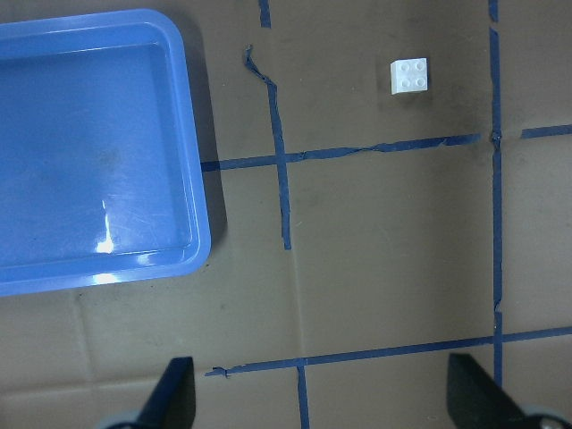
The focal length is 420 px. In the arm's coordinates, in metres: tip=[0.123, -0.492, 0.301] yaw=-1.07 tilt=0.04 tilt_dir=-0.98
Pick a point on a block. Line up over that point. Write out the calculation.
Block: pixel (407, 71)
Where the gripper would land: (289, 236)
Gap right in the image ~ 0.122 m
Gap up in the image ~ 0.170 m
Image right, in the arm's axes = (cos(yaw), sin(yaw)) = (cos(-1.07), sin(-1.07)) = (0.480, -0.877)
Image up, in the arm's axes = (-sin(yaw), cos(yaw)) = (0.877, 0.480)
Move = gap right * image right + gap up * image up = 0.122 * (0.480, -0.877) + 0.170 * (0.877, 0.480) = (0.208, -0.025) m
New position = tip + move = (0.123, -0.492) + (0.208, -0.025) = (0.331, -0.517) m
Distance to move = sqrt(0.208**2 + (-0.025)**2) = 0.209 m
Lined up to begin with (within 0.02 m)? 0.209 >= 0.02, so no
